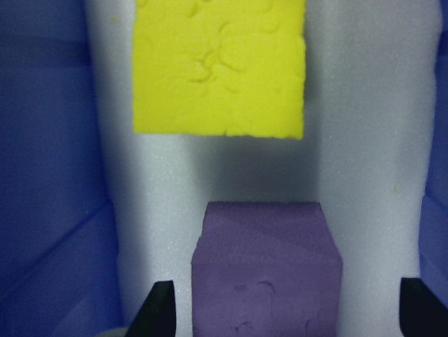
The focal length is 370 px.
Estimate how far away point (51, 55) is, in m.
0.159
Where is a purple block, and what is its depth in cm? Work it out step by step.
Position in the image: (266, 261)
Endpoints: (192, 274), (341, 274)
Size in the image = 341 - 192 = 149 px
Physical size ≈ 5.6 cm
Distance from the camera = focal length × physical size / size in the image = 370 × 5.6 / 149 = 13.9 cm
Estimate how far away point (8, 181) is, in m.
0.134
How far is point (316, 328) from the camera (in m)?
0.141
